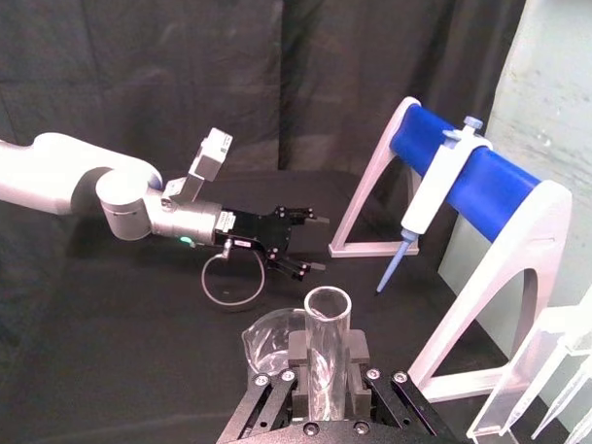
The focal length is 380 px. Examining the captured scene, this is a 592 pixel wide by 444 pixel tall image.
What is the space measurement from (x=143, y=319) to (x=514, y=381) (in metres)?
0.434

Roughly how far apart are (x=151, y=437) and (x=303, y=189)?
0.589 metres

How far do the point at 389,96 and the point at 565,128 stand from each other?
36.3 centimetres

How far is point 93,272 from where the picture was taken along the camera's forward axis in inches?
22.47

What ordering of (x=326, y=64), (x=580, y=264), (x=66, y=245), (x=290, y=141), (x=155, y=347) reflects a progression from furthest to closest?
(x=290, y=141) → (x=326, y=64) → (x=580, y=264) → (x=66, y=245) → (x=155, y=347)

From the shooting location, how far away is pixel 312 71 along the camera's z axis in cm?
84.9

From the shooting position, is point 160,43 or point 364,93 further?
point 364,93

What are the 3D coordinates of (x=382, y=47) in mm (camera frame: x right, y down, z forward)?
(190, -386, 837)

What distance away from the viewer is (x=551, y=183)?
32.0 cm

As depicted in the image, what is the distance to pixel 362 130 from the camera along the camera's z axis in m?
0.940

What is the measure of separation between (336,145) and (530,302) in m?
0.642

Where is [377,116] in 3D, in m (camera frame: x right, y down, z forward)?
(0.197, -0.256, 0.922)

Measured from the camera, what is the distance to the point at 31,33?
2.400 feet

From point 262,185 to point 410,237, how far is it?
1.587ft

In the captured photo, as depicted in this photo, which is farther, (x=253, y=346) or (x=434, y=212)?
(x=434, y=212)

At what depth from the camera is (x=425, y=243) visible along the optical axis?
1.028 meters

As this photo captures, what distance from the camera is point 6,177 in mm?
460

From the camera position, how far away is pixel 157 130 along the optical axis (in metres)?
0.857

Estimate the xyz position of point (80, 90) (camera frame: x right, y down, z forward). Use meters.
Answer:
(-0.451, -0.275, 0.794)

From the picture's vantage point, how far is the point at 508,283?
0.895 meters

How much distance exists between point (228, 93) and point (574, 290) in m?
0.798

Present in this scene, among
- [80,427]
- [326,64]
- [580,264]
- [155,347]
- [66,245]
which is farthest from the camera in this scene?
[326,64]

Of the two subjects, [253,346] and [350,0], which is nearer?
[253,346]
